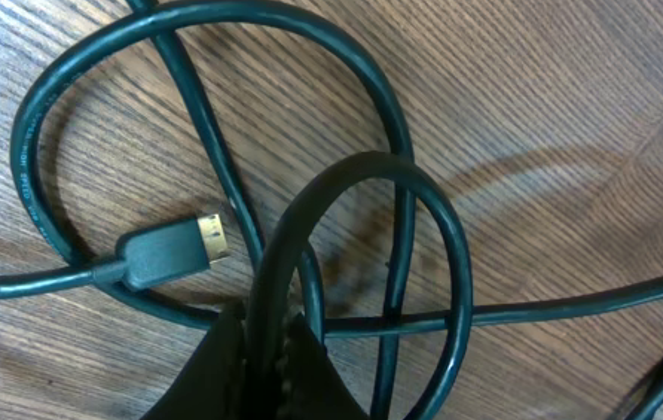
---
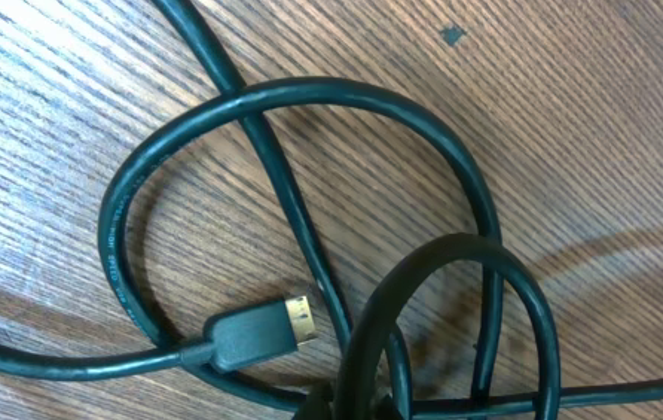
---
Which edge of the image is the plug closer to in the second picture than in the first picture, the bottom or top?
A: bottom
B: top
A: bottom
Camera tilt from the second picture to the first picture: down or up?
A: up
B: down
B: down
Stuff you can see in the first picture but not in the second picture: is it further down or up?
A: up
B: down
B: down
